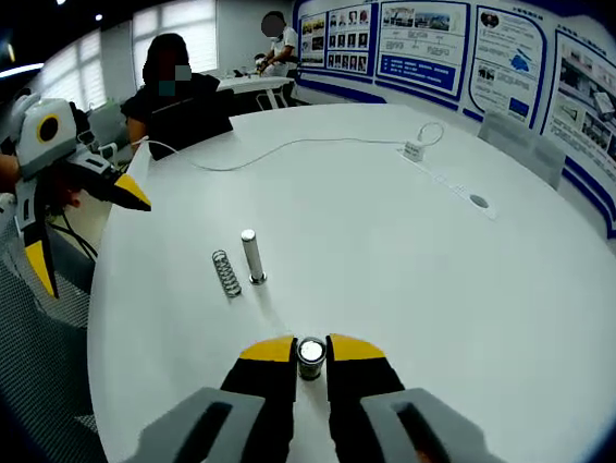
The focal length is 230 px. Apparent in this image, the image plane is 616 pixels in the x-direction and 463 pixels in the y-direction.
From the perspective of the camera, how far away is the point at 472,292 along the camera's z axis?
0.637 feet

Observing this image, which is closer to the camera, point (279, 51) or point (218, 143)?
point (218, 143)

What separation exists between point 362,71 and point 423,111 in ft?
3.585

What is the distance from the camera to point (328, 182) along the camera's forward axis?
1.132 feet

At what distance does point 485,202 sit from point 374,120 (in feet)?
1.492

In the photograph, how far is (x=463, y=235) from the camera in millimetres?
260

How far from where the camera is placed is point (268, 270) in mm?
220

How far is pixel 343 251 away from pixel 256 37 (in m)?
4.793

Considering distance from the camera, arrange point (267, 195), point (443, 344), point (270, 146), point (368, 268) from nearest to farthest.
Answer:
point (443, 344), point (368, 268), point (267, 195), point (270, 146)

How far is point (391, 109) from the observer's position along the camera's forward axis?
829mm

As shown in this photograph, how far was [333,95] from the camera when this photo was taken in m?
3.207

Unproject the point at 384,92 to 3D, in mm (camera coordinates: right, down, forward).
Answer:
(926, -1694, 2300)

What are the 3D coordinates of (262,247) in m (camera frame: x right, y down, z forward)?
(-0.049, 0.018, 0.243)

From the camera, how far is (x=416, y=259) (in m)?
0.231

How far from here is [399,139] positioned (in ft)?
1.707

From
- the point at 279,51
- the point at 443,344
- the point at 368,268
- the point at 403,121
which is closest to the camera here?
the point at 443,344

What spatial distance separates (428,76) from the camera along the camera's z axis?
168.3cm

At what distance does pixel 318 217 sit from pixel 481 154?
63.3 cm

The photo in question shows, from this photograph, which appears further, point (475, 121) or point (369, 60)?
point (369, 60)

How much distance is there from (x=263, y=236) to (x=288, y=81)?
212.6 centimetres

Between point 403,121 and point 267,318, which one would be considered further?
point 403,121

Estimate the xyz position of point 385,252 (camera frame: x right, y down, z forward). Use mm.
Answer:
(85, 23, 240)

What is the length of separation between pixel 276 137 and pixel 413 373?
0.505m
